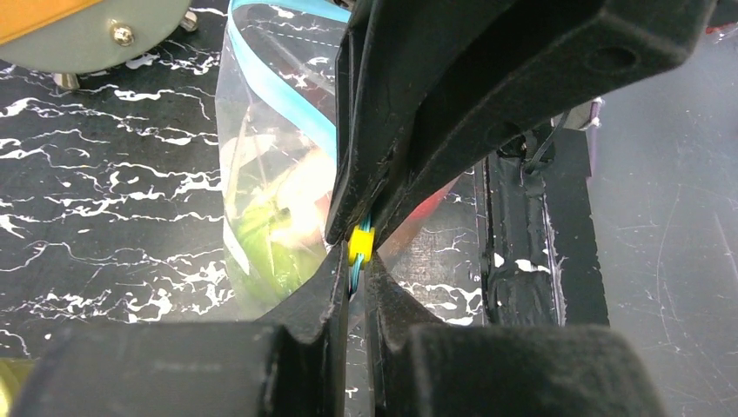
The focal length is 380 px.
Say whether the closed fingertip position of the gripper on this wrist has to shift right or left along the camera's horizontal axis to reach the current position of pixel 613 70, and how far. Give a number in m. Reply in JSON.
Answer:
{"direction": "right", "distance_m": 0.050}

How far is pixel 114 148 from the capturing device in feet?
1.344

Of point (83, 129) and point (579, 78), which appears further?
point (83, 129)

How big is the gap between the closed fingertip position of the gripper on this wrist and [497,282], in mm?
286

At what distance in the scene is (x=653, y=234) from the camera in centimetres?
42.4

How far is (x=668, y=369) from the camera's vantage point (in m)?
0.373

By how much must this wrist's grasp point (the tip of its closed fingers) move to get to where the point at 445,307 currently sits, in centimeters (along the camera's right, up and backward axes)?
(8.5, -7.7, -22.7)

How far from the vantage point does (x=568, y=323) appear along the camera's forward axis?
1.240 feet

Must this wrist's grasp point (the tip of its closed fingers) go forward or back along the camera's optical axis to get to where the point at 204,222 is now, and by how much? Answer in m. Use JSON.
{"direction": "forward", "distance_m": 0.239}

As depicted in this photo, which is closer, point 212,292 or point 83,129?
point 212,292

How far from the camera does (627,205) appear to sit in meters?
0.435

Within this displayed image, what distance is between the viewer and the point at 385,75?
88 millimetres

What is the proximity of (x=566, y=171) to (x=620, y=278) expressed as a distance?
13.1 centimetres

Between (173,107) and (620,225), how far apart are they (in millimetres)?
531

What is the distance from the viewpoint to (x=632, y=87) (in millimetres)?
500

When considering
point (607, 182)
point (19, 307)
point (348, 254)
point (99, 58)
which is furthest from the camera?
point (607, 182)

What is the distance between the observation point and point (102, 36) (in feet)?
1.267

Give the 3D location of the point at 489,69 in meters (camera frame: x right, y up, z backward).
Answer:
(0.030, 0.033, -0.087)

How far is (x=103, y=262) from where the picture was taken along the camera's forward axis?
1.202 ft

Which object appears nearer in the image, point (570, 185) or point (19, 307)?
point (19, 307)

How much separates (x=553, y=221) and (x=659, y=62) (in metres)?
0.387

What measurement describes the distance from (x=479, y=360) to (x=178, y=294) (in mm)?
385

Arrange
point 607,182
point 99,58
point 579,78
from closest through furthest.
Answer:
point 579,78, point 99,58, point 607,182

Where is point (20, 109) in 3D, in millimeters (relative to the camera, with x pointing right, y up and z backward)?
(-384, 116, -418)

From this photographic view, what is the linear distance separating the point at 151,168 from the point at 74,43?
0.141 meters

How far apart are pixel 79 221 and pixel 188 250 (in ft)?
0.384

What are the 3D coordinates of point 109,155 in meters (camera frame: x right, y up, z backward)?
(-0.276, 0.061, -0.406)
